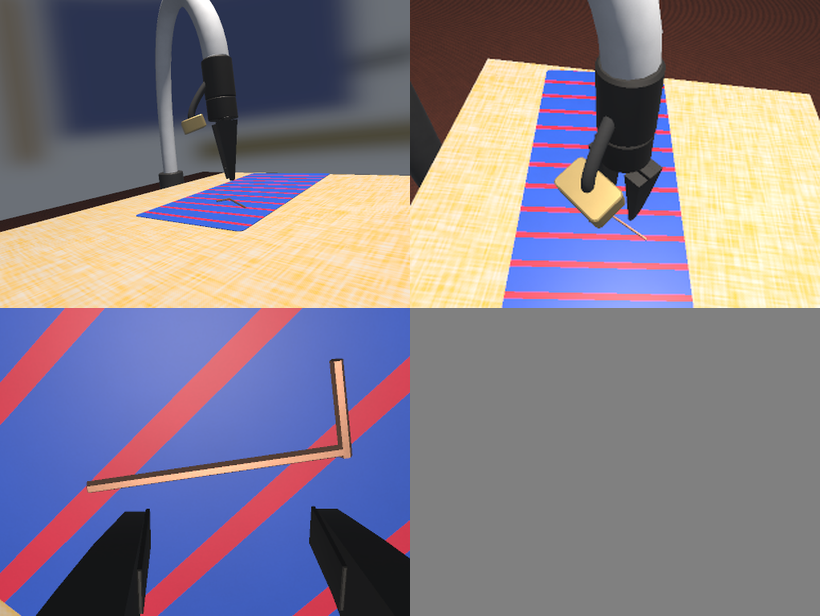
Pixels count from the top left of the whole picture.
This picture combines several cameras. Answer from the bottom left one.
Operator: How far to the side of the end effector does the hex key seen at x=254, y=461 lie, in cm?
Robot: Right: 1.2 cm.
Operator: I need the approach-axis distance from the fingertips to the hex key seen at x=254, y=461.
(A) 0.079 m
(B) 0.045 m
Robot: B
